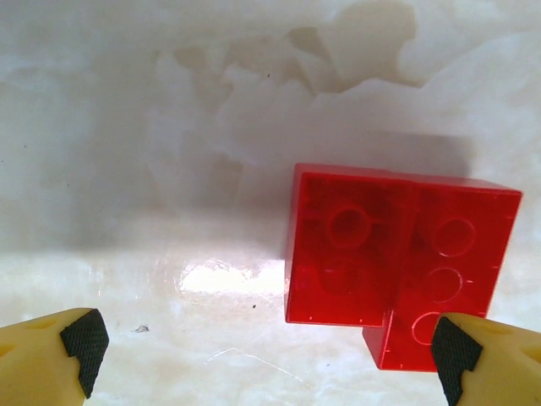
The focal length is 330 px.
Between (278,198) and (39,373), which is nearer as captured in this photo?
(39,373)

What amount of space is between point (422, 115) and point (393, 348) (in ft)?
0.255

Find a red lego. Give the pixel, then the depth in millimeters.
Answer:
(397, 262), 101 millimeters

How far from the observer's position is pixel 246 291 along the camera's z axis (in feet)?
0.417

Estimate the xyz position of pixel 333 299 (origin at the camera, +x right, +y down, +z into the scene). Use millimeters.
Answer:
(21, 29, 104)

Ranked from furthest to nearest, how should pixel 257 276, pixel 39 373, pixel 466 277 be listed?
1. pixel 257 276
2. pixel 466 277
3. pixel 39 373

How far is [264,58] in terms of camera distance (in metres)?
0.105

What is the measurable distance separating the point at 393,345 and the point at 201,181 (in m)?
0.085

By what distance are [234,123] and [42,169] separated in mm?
68

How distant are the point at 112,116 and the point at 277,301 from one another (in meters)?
0.089

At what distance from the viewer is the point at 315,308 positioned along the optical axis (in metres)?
0.104

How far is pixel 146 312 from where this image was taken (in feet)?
0.424

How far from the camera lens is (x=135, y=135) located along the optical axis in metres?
0.111

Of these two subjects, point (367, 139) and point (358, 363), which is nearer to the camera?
point (367, 139)

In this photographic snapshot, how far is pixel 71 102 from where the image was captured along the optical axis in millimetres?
108

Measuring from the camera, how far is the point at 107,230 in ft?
0.393

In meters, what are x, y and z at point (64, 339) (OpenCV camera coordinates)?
(-0.047, 0.031, 0.077)

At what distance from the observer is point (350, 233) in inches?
3.88
